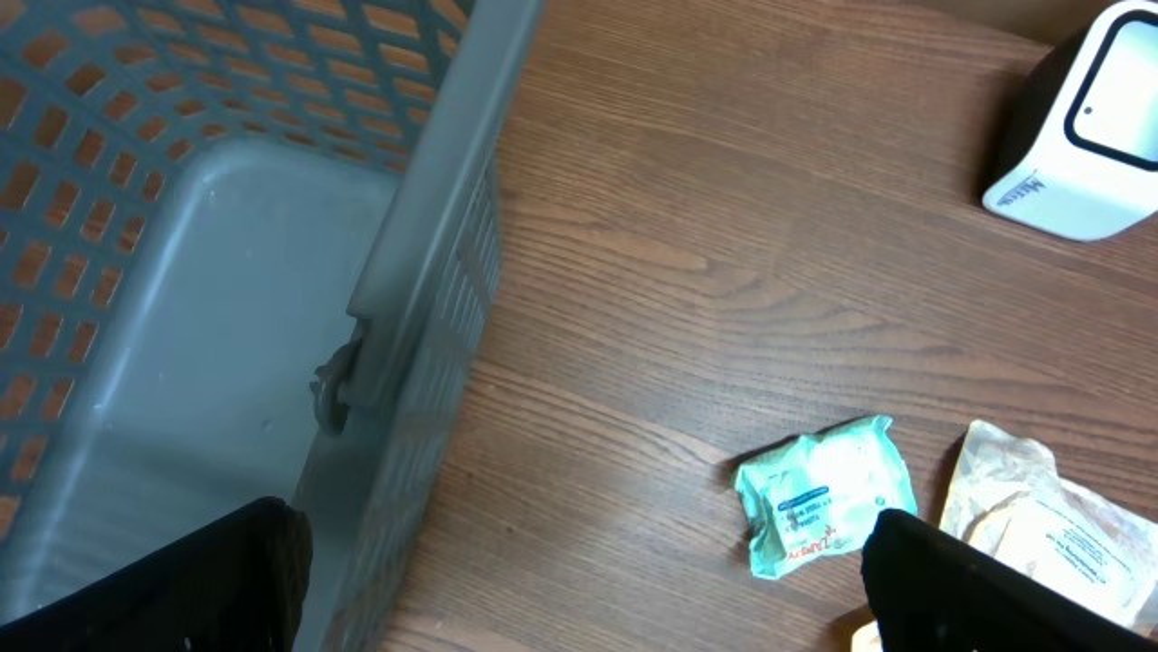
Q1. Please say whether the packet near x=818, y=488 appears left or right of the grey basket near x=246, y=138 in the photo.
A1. Right

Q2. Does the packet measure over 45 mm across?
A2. Yep

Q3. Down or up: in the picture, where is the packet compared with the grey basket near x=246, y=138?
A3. Down

